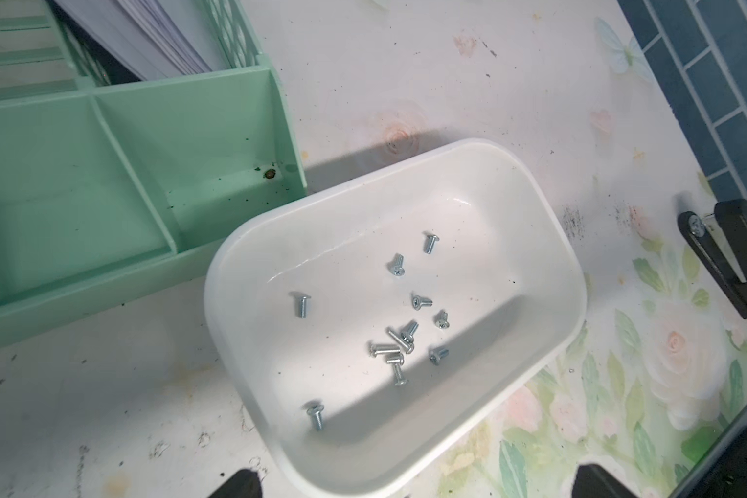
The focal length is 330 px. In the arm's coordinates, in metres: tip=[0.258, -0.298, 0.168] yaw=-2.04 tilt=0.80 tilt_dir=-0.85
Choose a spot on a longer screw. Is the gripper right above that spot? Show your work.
Longer screw: at (316, 409)
Going straight down, the gripper lands at: (340, 413)
Gap right in the image ≈ -0.017 m
Gap up in the image ≈ 0.003 m
Image right, in the arm's axes = (cos(yaw), sin(yaw)) = (cos(-2.04), sin(-2.04)) = (-0.452, -0.892)
Image up, in the arm's axes = (-sin(yaw), cos(yaw)) = (0.892, -0.452)
Move = gap right × image right + gap up × image up = -0.017 × (-0.452, -0.892) + 0.003 × (0.892, -0.452) = (0.010, 0.014) m
Goal = tip + move = (0.258, -0.298) + (0.010, 0.014) = (0.268, -0.284) m
Length of the move = √(0.010² + 0.014²) = 0.017 m
Lined up (within 0.02 m)? 0.017 < 0.02, so yes
